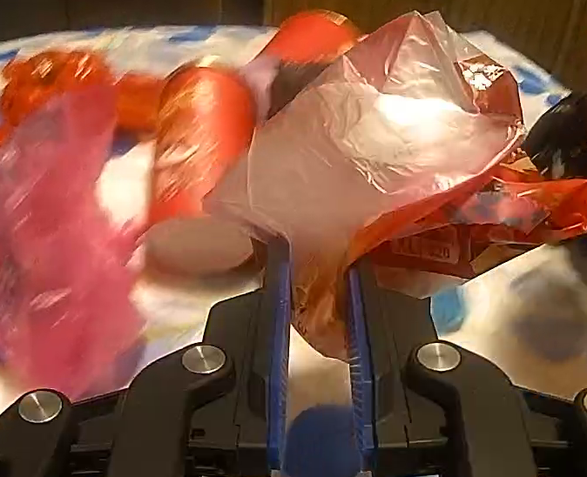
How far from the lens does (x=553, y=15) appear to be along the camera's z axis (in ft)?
2.73

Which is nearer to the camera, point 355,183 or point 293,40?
point 355,183

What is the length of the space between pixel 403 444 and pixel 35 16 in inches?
46.83

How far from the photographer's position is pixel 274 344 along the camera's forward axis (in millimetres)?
84

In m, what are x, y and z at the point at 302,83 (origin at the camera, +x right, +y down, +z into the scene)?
(0.004, -0.070, 0.236)

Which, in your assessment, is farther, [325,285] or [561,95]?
[561,95]

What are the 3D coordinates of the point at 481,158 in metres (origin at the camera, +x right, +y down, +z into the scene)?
(0.039, -0.016, 0.106)

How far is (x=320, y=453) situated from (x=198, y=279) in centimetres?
10.4

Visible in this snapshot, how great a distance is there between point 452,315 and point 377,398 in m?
0.19

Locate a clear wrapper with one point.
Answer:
(383, 139)

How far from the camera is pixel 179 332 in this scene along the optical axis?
0.768ft

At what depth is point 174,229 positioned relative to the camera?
9.13 inches

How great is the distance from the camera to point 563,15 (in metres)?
0.83

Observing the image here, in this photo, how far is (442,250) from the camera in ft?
0.38

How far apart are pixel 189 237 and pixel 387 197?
148 mm

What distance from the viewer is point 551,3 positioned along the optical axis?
0.82m

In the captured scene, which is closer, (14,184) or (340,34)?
(14,184)

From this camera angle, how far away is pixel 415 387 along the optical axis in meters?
0.08
